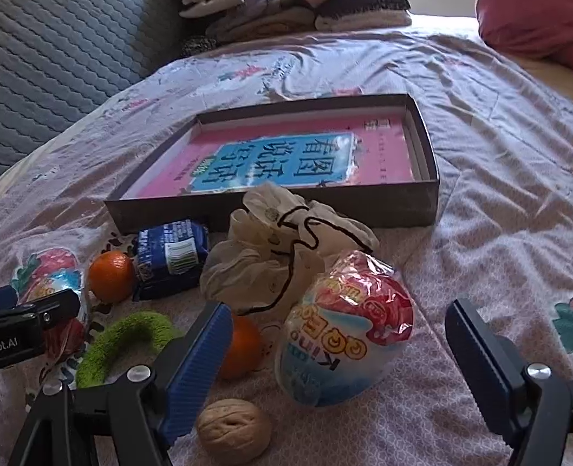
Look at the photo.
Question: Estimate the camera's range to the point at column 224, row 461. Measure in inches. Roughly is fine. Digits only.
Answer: 5

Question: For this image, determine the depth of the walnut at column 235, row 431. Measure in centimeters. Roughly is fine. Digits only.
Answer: 13

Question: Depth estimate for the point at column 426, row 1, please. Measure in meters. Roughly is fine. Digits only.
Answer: 2.12

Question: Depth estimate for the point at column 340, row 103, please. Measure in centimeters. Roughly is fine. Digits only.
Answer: 41

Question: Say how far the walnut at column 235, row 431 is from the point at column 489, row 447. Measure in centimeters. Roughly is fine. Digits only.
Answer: 11

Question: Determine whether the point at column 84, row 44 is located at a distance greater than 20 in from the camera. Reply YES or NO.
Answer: YES

